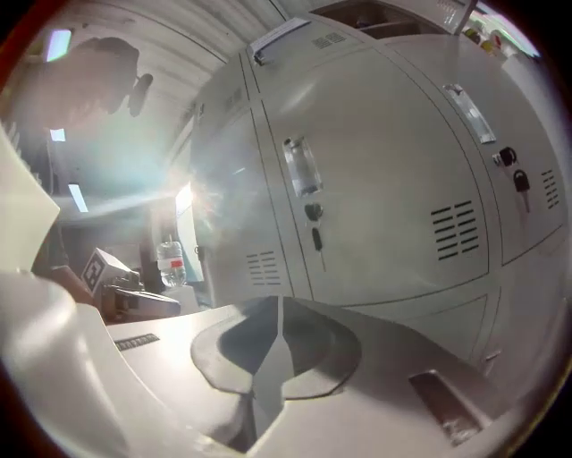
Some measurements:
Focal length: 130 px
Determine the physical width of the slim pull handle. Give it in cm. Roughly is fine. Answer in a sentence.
Measured across, the slim pull handle comes to 4 cm.
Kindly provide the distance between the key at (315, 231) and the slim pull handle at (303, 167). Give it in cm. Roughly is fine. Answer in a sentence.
A string stretched from the key to the slim pull handle would measure 10 cm.
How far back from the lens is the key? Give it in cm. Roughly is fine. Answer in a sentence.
Measured from the camera, the key is 18 cm away.
